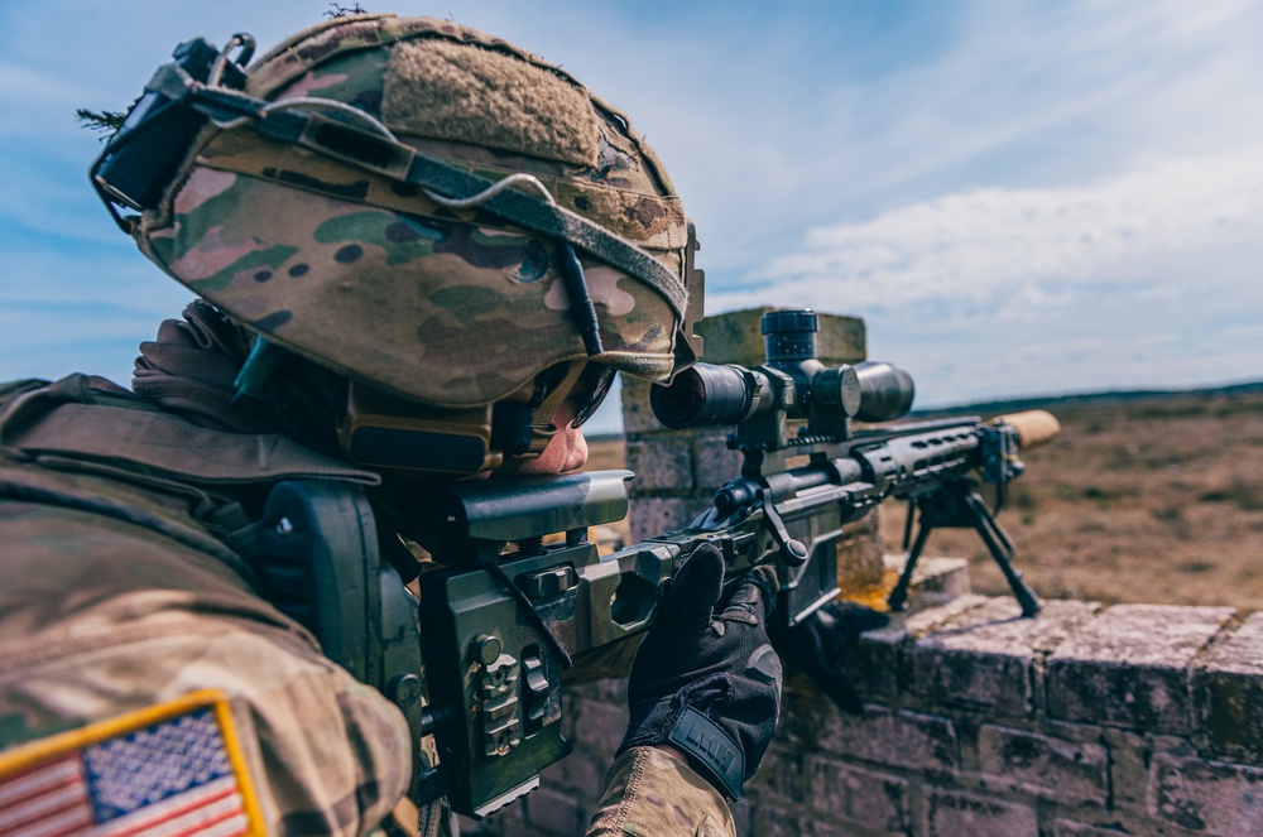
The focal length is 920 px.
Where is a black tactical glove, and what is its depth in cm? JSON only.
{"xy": [710, 673], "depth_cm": 54.6}
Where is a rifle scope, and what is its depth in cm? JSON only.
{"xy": [783, 384], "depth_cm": 69.3}
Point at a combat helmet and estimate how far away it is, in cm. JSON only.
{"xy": [411, 227], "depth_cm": 42.8}
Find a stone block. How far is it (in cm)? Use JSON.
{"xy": [1132, 667], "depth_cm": 67.1}
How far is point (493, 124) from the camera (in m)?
0.45
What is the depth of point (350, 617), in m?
0.39
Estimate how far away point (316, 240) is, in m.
0.42
